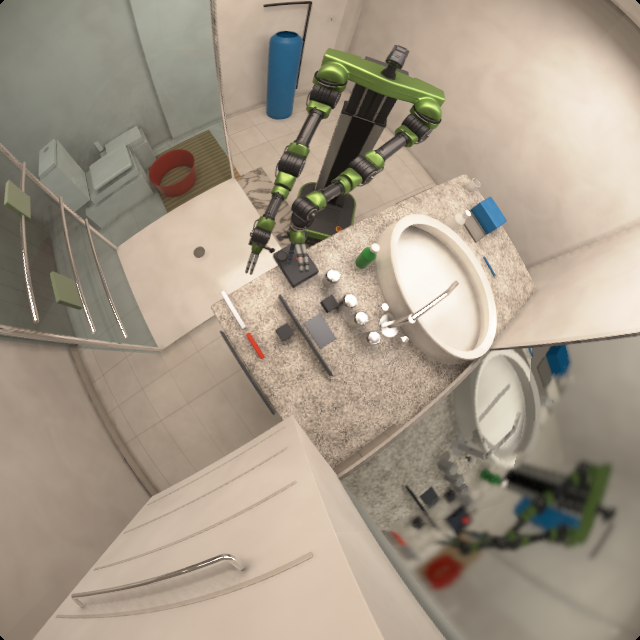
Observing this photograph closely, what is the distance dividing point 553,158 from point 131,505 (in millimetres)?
4136

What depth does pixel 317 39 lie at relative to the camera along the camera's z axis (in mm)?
1727

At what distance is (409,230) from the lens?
1.362 m

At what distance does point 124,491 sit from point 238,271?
1973 millimetres

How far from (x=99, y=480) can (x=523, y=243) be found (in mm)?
4014

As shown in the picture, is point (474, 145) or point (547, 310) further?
point (474, 145)

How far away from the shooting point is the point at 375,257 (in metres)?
1.176

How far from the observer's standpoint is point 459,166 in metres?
2.154

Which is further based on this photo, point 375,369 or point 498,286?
point 498,286

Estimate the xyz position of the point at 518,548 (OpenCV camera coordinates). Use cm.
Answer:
(38.8, 44.6, 28.8)

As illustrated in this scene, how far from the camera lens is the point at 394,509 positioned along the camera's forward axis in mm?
648

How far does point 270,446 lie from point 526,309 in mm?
1695

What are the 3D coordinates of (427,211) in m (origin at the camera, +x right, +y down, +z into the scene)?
(0.637, -0.642, 1.430)

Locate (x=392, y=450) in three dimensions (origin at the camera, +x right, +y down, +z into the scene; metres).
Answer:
(0.293, 0.527, 0.981)

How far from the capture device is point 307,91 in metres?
2.496

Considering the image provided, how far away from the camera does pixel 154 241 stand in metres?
1.946

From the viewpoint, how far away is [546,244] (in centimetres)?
177.3

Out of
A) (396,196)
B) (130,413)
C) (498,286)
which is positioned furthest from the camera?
(396,196)

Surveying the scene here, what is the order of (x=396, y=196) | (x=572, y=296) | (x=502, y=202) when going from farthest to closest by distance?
(x=396, y=196)
(x=502, y=202)
(x=572, y=296)

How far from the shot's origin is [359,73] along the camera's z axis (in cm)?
77.2

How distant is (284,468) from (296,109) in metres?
3.317

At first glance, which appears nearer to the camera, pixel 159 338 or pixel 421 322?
pixel 421 322

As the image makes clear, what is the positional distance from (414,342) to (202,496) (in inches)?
43.95
